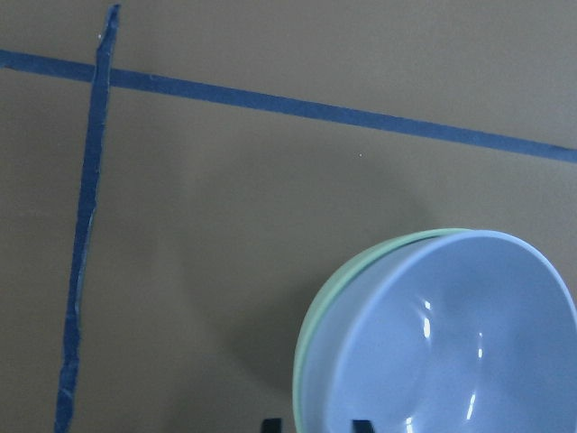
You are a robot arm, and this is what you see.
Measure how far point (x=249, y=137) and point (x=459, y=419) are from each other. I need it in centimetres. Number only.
21.1
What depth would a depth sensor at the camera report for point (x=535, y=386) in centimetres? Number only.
23.7
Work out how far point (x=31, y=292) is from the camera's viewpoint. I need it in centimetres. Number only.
22.8
